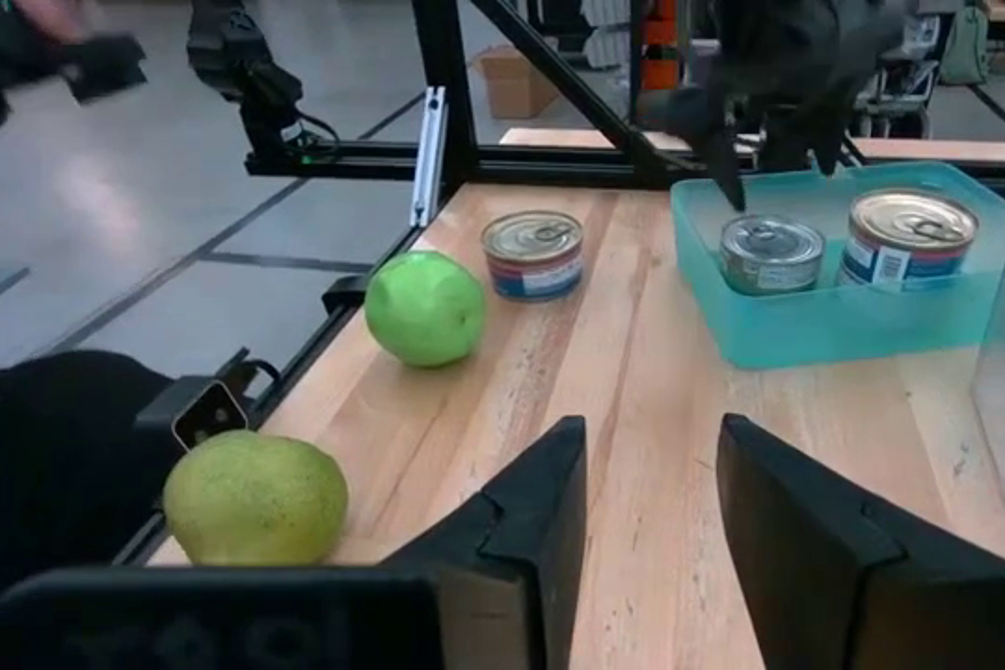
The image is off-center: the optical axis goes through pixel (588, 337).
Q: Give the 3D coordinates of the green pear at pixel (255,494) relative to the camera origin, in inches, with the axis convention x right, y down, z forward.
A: (-6.0, 2.8, 10.8)
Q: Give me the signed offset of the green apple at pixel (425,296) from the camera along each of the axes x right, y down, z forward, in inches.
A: (-4.3, -1.1, 15.7)
